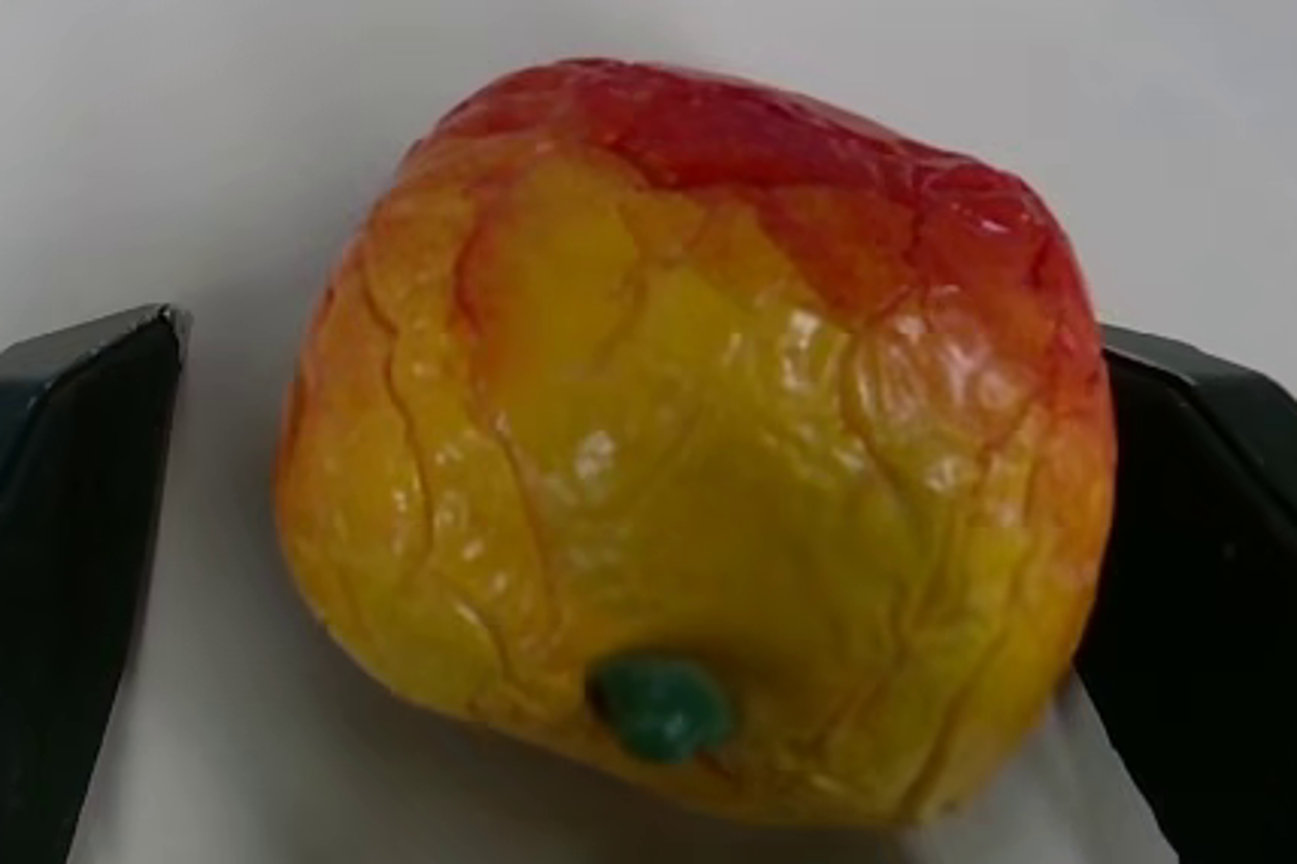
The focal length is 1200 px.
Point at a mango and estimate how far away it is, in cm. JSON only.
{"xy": [701, 441], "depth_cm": 6.5}
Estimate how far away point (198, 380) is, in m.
0.104
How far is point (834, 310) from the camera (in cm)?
6.6
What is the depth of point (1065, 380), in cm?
6.9
